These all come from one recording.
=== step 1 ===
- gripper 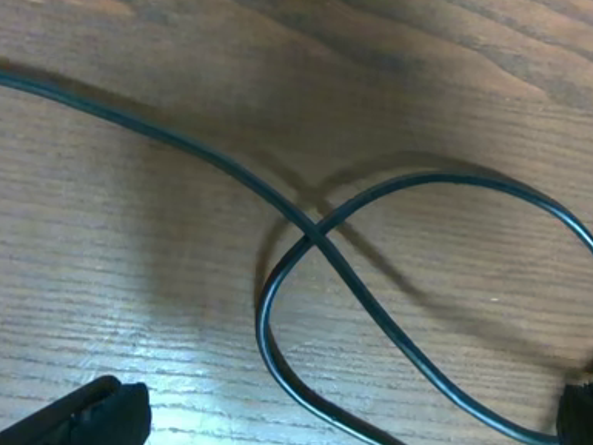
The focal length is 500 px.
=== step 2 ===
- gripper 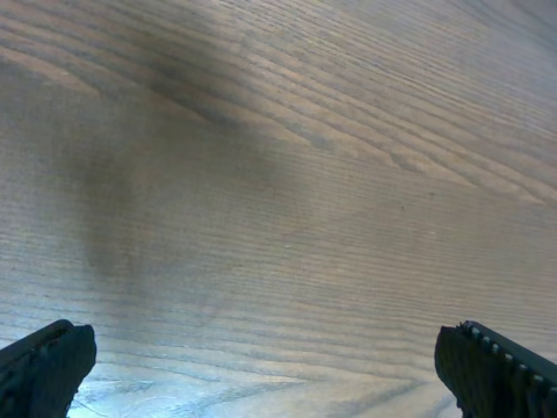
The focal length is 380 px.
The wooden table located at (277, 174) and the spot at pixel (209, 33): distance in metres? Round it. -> 0.12 meters
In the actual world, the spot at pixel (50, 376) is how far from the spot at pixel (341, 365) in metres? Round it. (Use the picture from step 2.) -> 0.25 meters
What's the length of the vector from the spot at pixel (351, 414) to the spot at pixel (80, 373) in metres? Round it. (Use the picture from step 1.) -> 0.10 meters
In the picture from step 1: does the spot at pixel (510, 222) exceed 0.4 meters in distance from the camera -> no
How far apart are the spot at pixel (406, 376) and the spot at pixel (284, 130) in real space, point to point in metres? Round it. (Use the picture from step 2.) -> 0.23 meters
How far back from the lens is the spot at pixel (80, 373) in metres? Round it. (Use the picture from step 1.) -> 0.18 meters
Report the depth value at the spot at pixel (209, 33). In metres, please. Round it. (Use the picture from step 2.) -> 0.29 meters
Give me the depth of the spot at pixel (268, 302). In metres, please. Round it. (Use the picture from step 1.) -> 0.18 meters
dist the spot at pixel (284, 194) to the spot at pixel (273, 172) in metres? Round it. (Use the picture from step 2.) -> 0.02 meters
